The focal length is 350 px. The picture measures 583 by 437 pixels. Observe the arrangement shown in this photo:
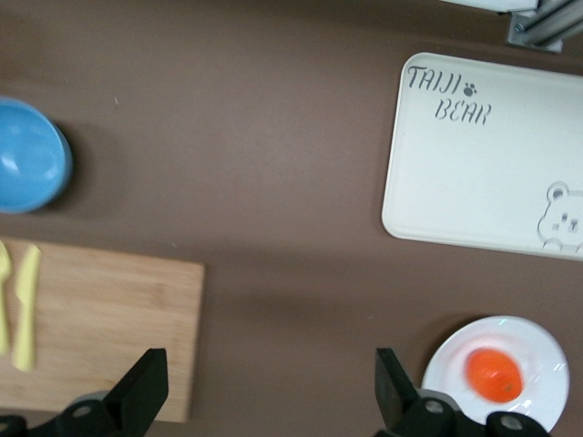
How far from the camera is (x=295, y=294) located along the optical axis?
0.522 m

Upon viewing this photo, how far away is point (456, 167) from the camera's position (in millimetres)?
525

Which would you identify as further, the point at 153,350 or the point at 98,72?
the point at 98,72

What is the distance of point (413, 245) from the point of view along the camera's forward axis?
530 mm

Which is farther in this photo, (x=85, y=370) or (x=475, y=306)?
(x=475, y=306)

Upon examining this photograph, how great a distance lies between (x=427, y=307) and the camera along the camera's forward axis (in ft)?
1.768

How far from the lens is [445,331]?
21.41 inches

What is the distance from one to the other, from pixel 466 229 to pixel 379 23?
0.329 m

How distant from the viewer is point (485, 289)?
54.3 centimetres

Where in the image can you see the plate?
(540, 346)

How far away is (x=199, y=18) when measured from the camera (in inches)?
19.00

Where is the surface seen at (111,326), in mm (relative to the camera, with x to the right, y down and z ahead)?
(-257, 146, 492)

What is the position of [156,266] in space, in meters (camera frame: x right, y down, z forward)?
(-0.193, 0.061, 0.491)

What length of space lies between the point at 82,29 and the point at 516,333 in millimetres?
766

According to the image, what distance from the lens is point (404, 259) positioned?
53.0 cm

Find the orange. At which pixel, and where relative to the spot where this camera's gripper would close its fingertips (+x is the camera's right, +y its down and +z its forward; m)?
(492,377), offset (0.302, 0.166, 0.350)

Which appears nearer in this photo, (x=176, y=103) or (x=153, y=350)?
(x=153, y=350)

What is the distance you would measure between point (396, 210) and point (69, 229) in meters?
0.468

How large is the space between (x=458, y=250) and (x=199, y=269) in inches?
15.23
